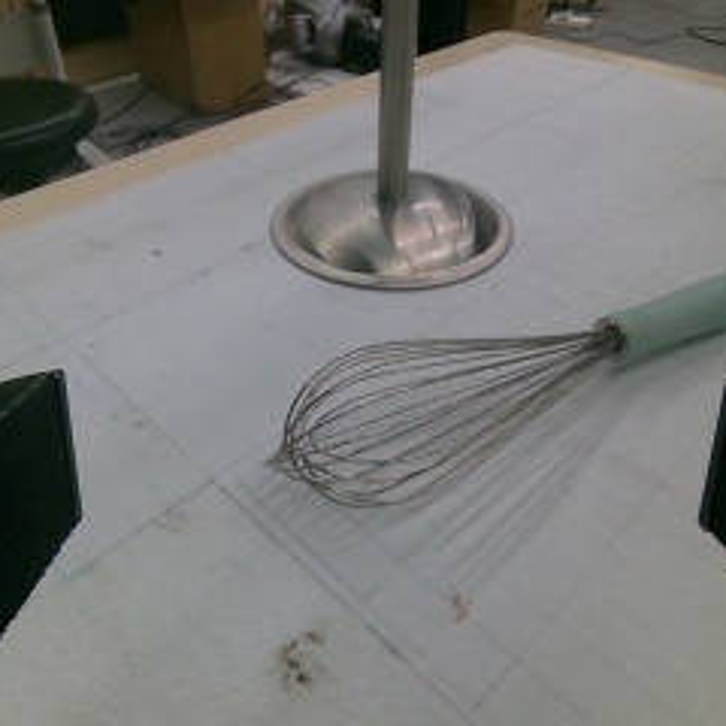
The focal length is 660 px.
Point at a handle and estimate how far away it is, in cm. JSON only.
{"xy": [718, 304], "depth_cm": 31.1}
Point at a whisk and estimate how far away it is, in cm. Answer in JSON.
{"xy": [406, 412], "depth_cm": 28.8}
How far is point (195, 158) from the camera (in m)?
0.50
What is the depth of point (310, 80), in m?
2.37
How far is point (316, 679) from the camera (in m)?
0.20
